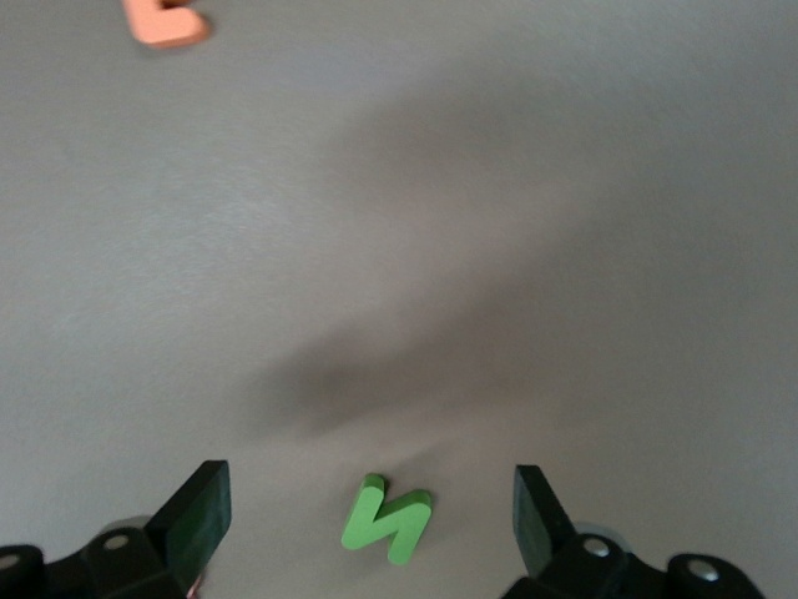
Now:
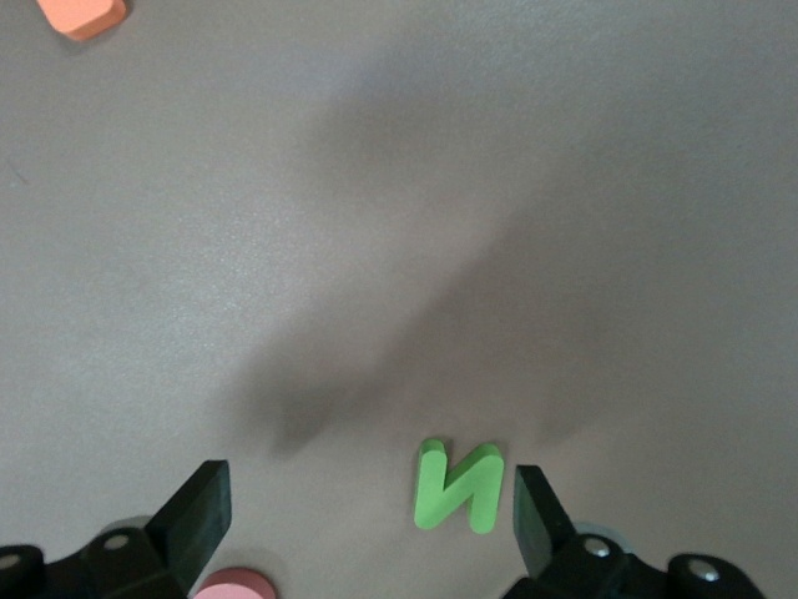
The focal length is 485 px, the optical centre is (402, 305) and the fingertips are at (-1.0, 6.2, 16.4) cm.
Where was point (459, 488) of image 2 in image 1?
[387, 523]
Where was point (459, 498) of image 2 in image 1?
[385, 531]
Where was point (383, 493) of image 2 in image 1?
[320, 510]
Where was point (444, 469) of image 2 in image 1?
[378, 504]
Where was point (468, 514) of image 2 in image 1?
[388, 546]
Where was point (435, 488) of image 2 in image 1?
[366, 518]
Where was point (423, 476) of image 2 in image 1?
[358, 505]
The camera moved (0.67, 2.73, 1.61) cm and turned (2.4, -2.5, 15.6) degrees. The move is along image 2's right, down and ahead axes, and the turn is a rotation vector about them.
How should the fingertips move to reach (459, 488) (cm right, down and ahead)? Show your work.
Same point in image 1: (387, 523)
Lens distortion: small
Corrected for the turn = (387, 523) rotated by (-2.4, 2.5, -15.6) degrees = (471, 541)
Shift in y = 541 - 488 = 53 px
Pixels from centre = 541 - 305 = 236 px
Depth = (focal length * move down - pixels from centre * move ahead) / shift = (485 * 2.73 - 236 * 1.61) / 53 = (1324.05 - 379.96) / 53 = 944.09 / 53 = 17.8 cm
Right of the camera = (x - centre x) * depth / focal length = (459 - 402) * 17.8 / 485 = 2.1 cm
Down from the camera = (y - centre y) * depth / focal length = (488 - 305) * 17.8 / 485 = 6.7 cm
From the fingertips = (right, down, depth) - fingertips = (2.1, 6.7, 17.8) - (-1.0, 6.2, 16.4) = (3.1, 0.5, 1.4) cm
Between the fingers? maybe
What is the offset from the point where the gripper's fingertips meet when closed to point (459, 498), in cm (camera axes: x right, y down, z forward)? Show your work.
Same point in image 1: (385, 531)
Lens distortion: small
Corrected for the turn = (385, 531) rotated by (-2.4, 2.5, -15.6) degrees = (471, 550)
Shift in y = 550 - 498 = 52 px
Pixels from centre = 550 - 305 = 245 px
Depth = (focal length * move down - pixels from centre * move ahead) / shift = (485 * 2.73 - 245 * 1.61) / 52 = (1324.05 - 394.45) / 52 = 929.6 / 52 = 17.9 cm
Right of the camera = (x - centre x) * depth / focal length = (459 - 402) * 17.9 / 485 = 2.1 cm
Down from the camera = (y - centre y) * depth / focal length = (498 - 305) * 17.9 / 485 = 7.1 cm
From the fingertips = (right, down, depth) - fingertips = (2.1, 7.1, 17.9) - (-1.0, 6.2, 16.4) = (3.1, 0.9, 1.5) cm
Between the fingers? maybe
